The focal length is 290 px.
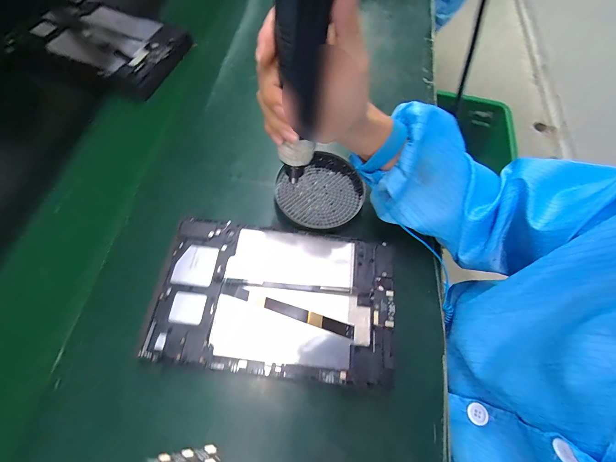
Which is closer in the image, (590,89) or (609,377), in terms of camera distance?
(609,377)

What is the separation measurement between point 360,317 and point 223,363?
14.1 cm

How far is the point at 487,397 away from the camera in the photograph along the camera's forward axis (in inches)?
11.44

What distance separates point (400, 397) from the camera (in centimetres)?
30.6

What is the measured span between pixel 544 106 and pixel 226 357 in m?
1.451

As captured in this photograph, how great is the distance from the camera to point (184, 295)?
0.292m

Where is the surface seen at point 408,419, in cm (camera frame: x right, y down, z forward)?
(10.4, 19.4, 29.5)

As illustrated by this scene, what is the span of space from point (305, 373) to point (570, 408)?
19.8 cm

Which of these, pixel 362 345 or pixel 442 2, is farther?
pixel 442 2

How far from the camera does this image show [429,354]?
32.0 centimetres

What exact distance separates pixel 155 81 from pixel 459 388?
56.8 centimetres

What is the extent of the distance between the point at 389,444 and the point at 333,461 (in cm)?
5.8

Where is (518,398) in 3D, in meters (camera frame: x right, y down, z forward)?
(0.178, 0.141, 0.241)

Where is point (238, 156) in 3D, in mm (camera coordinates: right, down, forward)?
(-97, -104, 397)

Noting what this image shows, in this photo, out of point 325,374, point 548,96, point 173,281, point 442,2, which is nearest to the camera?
point 325,374

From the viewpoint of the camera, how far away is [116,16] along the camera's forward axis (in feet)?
1.564

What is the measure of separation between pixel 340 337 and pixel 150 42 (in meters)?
0.506

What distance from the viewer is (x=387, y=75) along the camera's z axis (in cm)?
46.3

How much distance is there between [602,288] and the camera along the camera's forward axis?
0.688ft

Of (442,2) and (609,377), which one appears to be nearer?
(609,377)

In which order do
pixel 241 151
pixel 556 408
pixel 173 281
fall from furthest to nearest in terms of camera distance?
pixel 241 151
pixel 173 281
pixel 556 408

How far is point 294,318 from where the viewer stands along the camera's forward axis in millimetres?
290

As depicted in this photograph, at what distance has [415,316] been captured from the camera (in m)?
0.333
